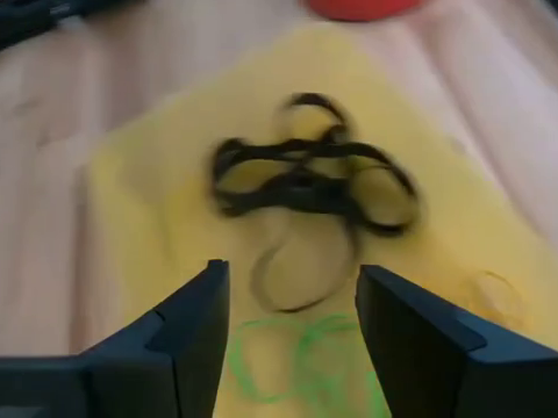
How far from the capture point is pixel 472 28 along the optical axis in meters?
0.296

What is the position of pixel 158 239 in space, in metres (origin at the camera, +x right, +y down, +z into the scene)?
(-0.089, 0.023, 0.275)

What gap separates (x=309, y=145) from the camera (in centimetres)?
26.5

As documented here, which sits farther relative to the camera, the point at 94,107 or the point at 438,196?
the point at 94,107

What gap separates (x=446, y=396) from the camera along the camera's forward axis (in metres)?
0.064

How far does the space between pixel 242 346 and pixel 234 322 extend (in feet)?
0.052

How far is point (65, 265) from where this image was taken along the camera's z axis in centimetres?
28.3

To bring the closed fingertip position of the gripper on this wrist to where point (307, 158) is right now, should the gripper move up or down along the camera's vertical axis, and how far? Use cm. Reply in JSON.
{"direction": "up", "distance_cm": 5.4}

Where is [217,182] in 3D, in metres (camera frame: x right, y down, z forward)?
(-0.044, -0.019, 0.269)

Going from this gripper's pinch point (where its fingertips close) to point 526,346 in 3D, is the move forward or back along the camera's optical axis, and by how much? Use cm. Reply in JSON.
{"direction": "back", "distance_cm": 4.8}

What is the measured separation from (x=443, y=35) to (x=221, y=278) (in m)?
0.293

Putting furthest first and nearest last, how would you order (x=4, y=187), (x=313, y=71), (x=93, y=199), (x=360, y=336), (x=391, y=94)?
(x=4, y=187) > (x=93, y=199) > (x=391, y=94) > (x=313, y=71) > (x=360, y=336)

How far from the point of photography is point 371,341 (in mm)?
94

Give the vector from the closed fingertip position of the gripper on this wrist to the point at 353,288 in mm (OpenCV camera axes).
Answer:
(39, 29, 121)

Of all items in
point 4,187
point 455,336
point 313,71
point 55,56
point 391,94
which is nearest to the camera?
point 455,336

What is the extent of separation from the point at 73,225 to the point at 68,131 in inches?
4.18

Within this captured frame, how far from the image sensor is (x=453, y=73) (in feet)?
0.926

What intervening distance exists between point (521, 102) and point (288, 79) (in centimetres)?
15.7

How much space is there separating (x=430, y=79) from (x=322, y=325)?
19.6 cm

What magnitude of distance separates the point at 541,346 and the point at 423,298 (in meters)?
0.022

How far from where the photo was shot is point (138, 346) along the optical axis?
0.194 ft

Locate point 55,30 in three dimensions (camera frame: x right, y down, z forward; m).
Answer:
(-0.263, -0.209, 0.428)

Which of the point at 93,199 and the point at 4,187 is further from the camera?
the point at 4,187

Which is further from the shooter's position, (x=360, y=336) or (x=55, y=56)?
(x=55, y=56)

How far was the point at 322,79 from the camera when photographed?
10.63 inches

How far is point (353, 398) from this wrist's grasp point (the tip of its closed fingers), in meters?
0.131

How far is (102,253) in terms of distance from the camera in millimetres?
281
